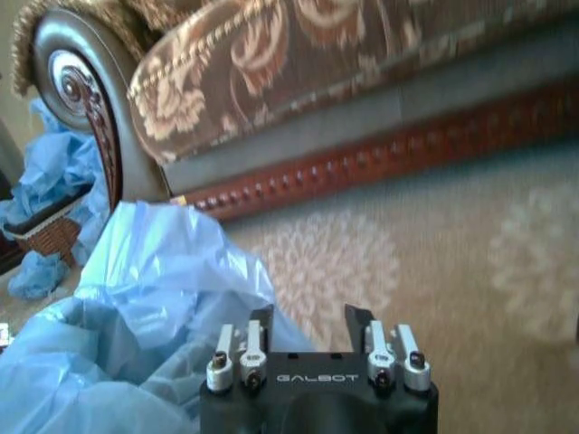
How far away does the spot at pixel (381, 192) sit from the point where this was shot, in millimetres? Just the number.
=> 805
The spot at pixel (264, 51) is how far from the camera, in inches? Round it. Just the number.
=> 23
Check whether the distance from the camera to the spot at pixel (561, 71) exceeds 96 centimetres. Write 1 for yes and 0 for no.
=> 0
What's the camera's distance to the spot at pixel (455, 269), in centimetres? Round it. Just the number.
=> 54
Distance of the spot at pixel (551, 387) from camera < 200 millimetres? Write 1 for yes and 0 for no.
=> 0
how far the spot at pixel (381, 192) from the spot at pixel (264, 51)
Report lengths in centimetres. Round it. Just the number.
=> 42
